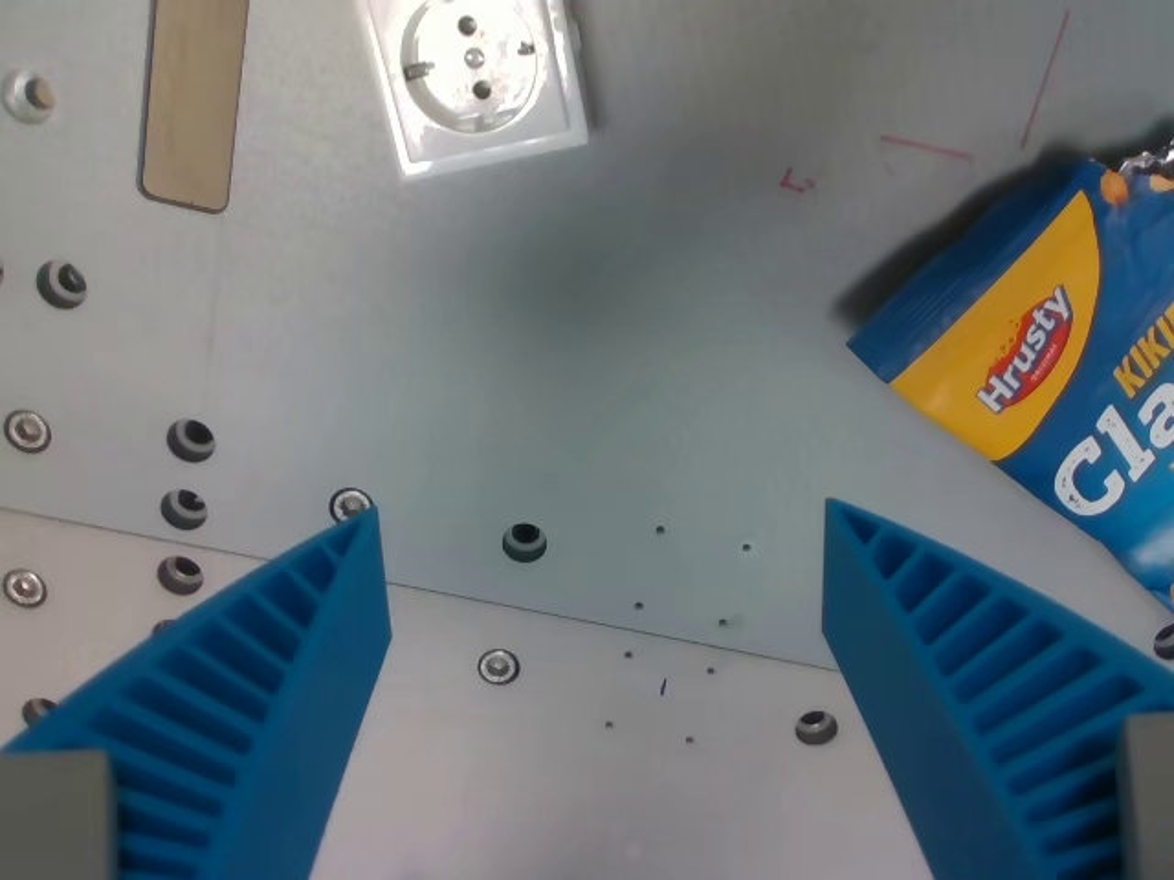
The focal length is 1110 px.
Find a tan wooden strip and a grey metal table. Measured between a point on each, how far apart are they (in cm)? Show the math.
Tan wooden strip: pixel (189, 92), depth ≈ 38.4 cm
Grey metal table: pixel (606, 312), depth ≈ 41.6 cm
Difference across the image ≈ 15.9 cm
Depth difference = 41.6 - 38.4 = 3.2 cm
Straight-line distance = √(difference across the image² + depth difference²) = √(15.9² + 3.2²) = 16.2 cm
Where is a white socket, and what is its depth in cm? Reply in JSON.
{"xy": [476, 72], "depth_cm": 35.0}
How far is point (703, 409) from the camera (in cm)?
43.2
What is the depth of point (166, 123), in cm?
38.8
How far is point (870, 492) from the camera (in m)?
0.45
